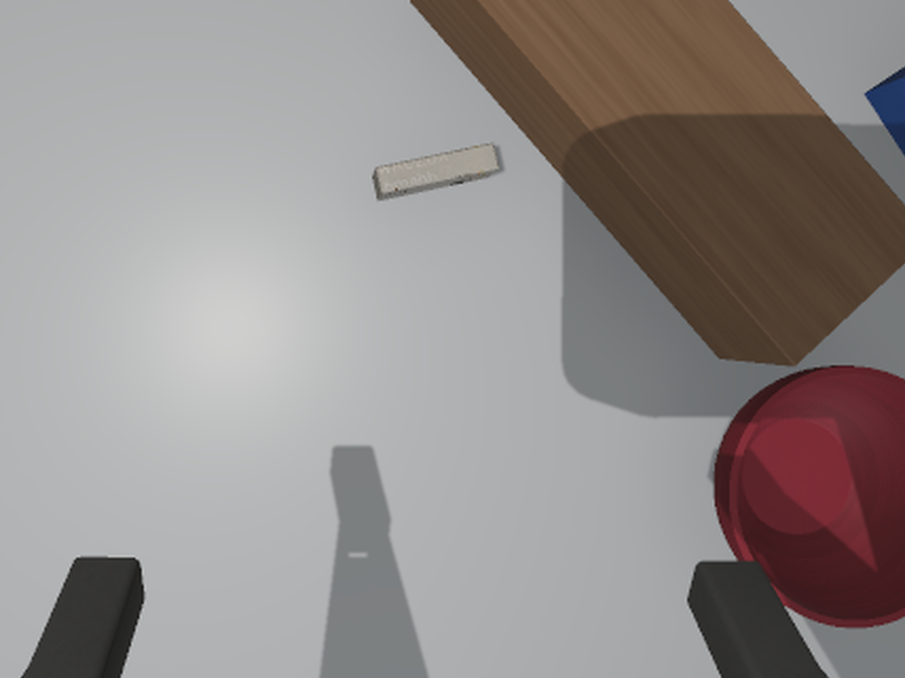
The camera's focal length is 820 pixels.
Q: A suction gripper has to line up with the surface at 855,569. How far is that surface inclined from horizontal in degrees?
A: 51
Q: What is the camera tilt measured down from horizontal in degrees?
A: 80
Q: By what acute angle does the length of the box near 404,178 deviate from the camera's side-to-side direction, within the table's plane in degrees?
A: 13
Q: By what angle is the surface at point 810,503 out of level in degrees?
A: 0
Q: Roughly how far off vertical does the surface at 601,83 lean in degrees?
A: 90
